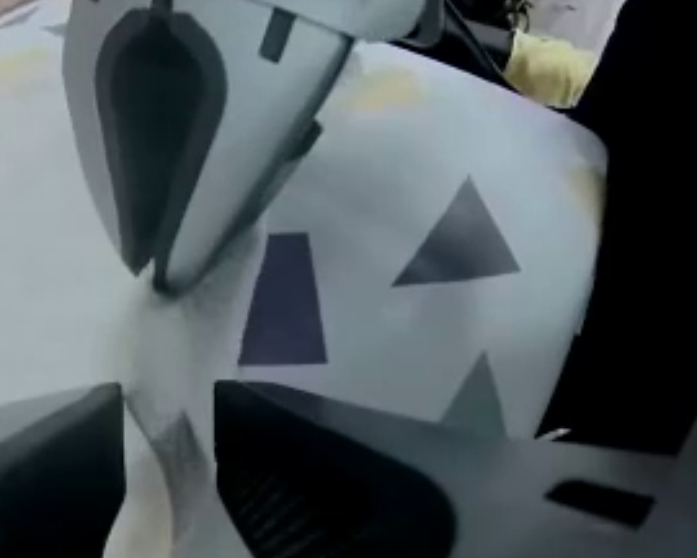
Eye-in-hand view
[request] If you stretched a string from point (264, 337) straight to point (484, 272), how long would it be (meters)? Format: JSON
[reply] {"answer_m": 0.097}
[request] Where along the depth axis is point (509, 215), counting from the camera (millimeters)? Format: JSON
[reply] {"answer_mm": 200}
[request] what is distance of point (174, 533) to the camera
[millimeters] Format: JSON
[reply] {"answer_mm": 110}
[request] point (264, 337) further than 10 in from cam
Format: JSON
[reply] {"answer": false}
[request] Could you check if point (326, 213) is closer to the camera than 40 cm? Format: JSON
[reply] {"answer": true}
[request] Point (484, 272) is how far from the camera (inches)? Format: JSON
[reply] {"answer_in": 7.1}
